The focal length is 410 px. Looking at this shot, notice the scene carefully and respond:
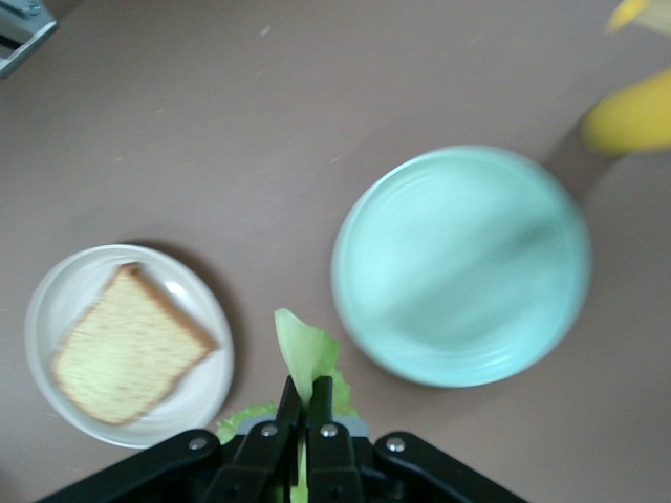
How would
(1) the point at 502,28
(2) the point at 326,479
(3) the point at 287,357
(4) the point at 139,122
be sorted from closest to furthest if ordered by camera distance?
(2) the point at 326,479
(3) the point at 287,357
(1) the point at 502,28
(4) the point at 139,122

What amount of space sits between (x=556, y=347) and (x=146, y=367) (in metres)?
0.370

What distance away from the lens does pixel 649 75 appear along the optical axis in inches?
12.52

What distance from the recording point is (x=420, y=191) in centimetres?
33.9

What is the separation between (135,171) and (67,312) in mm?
151

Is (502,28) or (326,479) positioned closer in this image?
(326,479)

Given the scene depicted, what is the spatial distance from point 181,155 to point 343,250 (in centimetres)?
17.3

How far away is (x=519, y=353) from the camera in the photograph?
34.2cm

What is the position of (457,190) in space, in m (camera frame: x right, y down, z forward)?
(0.099, -0.052, 0.336)

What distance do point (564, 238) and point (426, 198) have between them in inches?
4.51

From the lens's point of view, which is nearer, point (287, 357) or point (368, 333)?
point (287, 357)

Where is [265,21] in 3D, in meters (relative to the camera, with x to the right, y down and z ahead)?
(-0.062, -0.198, 0.344)

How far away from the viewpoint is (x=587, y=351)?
0.355m

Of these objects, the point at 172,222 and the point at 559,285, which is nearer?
the point at 559,285

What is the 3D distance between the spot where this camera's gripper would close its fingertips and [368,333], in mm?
191

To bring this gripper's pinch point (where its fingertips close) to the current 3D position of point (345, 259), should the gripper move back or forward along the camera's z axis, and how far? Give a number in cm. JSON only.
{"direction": "forward", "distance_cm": 17.8}

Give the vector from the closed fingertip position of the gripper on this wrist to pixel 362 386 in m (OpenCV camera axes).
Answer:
(0.033, 0.065, 0.218)

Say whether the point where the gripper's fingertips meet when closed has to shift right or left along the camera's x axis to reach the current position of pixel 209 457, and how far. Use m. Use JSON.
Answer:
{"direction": "left", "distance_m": 0.023}

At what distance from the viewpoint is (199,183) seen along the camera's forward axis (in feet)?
1.215

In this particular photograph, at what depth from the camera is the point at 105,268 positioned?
372mm

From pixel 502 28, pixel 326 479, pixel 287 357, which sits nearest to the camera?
pixel 326 479

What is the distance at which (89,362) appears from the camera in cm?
37.4

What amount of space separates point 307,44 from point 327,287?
21.1 centimetres

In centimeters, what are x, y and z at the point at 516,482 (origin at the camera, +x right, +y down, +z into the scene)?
(16.8, 21.7, 37.9)

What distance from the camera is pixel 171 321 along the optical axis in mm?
363

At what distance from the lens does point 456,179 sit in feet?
1.093

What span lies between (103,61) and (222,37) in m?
0.115
